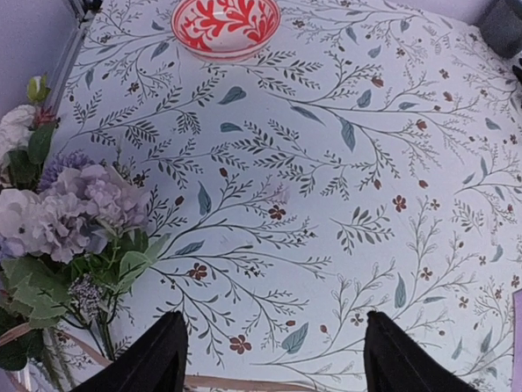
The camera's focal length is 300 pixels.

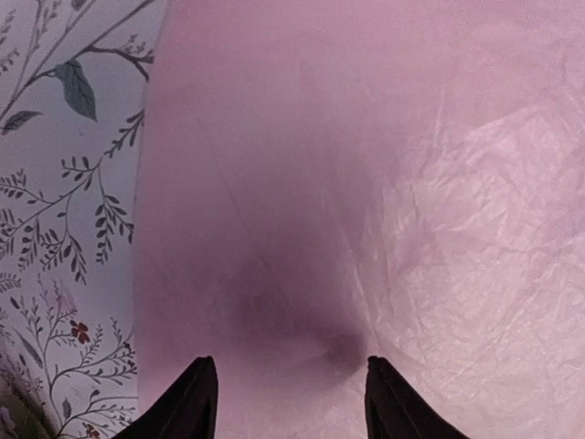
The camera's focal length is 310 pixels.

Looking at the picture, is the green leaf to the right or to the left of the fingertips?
Left
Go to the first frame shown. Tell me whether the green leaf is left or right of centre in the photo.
Left
